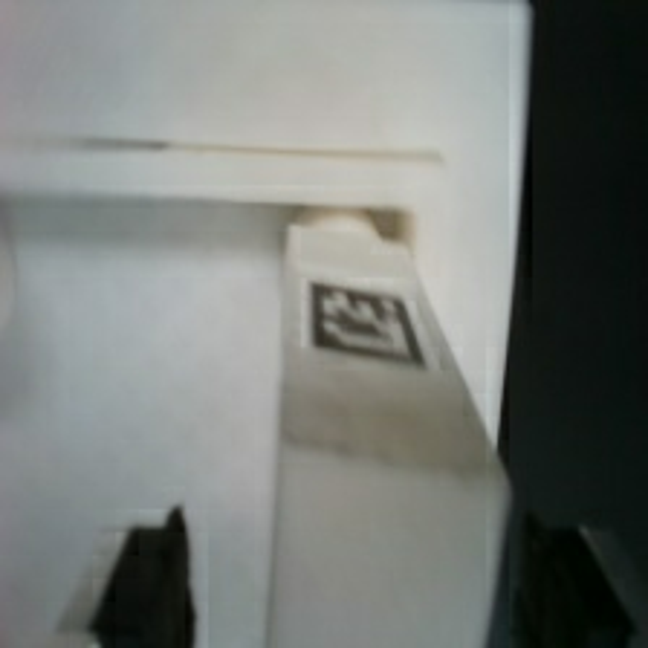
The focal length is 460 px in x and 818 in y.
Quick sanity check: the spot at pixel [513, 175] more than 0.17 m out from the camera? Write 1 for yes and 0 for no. 0
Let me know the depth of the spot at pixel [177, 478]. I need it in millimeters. 160
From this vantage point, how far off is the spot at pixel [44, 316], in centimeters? 14.6
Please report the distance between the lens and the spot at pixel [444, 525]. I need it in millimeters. 66
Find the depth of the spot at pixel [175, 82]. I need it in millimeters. 111
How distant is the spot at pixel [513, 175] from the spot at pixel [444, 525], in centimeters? 7.2
